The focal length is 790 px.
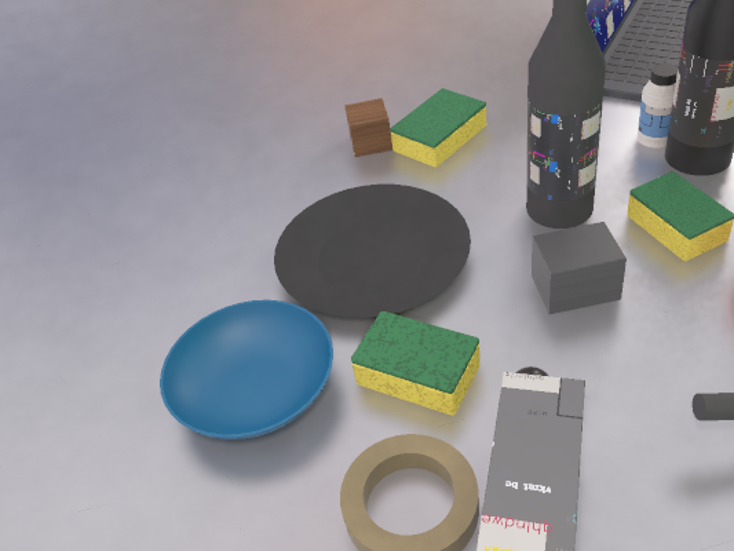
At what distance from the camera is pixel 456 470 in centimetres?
66.3

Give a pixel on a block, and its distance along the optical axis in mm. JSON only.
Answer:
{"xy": [368, 127], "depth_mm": 1017}

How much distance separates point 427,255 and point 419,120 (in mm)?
225

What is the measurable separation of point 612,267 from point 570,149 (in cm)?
13.5

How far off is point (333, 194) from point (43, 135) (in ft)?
1.684

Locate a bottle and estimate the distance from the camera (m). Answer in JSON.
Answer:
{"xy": [657, 106], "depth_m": 0.940}

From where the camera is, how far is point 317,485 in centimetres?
69.7

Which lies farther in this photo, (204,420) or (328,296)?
(328,296)

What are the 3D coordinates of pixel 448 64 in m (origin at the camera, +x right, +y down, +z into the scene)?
(0.122, -0.317, 1.189)

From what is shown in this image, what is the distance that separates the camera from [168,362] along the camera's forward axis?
77.5 cm

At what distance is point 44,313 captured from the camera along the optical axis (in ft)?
2.971

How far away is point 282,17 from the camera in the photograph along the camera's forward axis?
1.376m

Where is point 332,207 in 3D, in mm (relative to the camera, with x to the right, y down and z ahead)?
(-41, -82, 954)

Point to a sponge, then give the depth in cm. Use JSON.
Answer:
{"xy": [416, 361], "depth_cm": 73.3}

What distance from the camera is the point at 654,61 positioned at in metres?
1.097

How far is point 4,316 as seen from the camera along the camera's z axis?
35.87 inches

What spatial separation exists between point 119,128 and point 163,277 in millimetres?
361

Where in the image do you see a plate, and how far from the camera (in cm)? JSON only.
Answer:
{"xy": [372, 251], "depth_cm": 90.3}

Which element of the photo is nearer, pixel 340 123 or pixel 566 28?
pixel 566 28

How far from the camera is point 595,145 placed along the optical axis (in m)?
0.833

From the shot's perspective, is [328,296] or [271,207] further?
[271,207]
